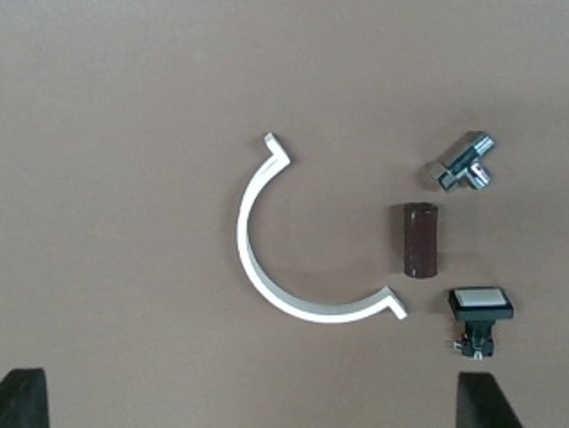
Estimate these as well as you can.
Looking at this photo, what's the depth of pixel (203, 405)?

As far as I can tell, pixel (203, 405) is 668 millimetres from the camera.

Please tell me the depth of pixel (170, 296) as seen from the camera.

In camera coordinates, pixel (170, 296) has a depth of 637 millimetres.

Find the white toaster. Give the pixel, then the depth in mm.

There isn't a white toaster in this view.

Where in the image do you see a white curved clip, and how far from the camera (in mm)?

(271, 289), 618 millimetres

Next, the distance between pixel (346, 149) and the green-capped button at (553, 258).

I don't see the green-capped button anywhere in the frame.

